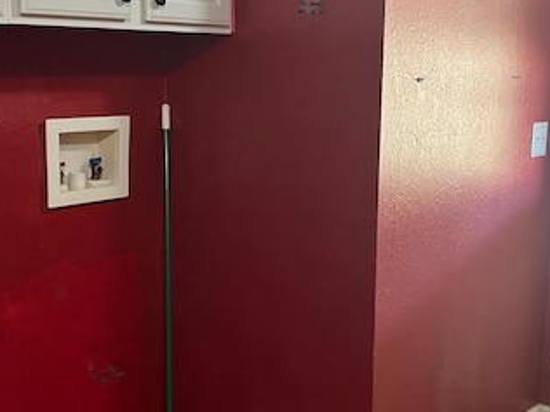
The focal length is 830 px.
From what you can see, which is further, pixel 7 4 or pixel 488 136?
pixel 488 136

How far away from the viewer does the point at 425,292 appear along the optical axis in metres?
2.50

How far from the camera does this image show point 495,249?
2.85 m

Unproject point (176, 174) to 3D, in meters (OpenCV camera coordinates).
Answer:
(-0.32, -0.10, 2.69)

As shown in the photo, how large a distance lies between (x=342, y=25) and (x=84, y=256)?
40.2 inches

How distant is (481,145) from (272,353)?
950mm

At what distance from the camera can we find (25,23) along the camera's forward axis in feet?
6.37

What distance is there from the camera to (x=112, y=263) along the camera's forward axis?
258 cm

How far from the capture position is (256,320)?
2.57 metres

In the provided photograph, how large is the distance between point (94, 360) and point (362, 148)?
42.5 inches

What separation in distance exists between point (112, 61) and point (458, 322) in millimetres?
1371

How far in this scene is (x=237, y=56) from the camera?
8.10 feet

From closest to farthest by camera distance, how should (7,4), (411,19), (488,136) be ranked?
(7,4) → (411,19) → (488,136)

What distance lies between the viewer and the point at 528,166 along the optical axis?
299cm

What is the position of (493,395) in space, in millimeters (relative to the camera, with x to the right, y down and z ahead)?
(797, 692, 2994)

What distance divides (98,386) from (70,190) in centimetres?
64

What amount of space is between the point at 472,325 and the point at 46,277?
4.57 ft

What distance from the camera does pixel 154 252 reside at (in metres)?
2.72

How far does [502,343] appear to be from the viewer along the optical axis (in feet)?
9.85

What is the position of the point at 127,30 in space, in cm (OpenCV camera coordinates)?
(-41, -49, 233)

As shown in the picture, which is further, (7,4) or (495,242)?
(495,242)

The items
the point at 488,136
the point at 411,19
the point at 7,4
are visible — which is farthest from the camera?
the point at 488,136

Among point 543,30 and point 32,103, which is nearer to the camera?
point 32,103
